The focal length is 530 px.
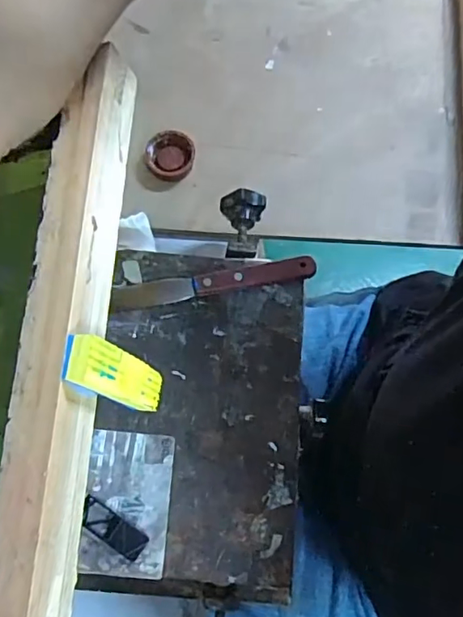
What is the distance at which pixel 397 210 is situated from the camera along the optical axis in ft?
1.719

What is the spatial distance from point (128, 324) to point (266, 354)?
10.7 cm

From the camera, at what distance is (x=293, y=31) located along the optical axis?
0.586 m

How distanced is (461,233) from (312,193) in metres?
0.142

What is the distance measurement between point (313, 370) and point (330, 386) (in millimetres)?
24

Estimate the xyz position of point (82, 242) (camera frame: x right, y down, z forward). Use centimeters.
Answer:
(-6.4, -2.8, 22.7)

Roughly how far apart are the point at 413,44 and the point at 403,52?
0.014 m

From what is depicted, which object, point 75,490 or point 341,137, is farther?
point 341,137

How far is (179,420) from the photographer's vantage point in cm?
37.9

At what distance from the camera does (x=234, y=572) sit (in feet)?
1.140

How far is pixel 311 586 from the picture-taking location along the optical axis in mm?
444

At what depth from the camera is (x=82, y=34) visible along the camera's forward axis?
8.84 inches

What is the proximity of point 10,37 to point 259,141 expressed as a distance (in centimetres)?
35.5

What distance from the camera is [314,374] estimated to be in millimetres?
507

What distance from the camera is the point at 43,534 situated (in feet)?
0.598

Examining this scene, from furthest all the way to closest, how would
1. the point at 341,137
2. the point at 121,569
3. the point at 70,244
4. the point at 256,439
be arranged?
the point at 341,137 > the point at 256,439 > the point at 121,569 > the point at 70,244

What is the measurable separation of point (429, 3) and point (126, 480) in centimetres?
56.8

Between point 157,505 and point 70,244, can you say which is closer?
point 70,244

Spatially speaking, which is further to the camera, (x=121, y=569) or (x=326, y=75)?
(x=326, y=75)

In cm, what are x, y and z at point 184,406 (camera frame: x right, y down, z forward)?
(-3.5, 7.3, 38.3)

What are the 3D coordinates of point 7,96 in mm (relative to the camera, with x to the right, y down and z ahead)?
(-91, -85, 219)

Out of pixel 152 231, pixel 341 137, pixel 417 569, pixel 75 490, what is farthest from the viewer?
pixel 341 137

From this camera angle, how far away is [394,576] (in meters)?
0.433
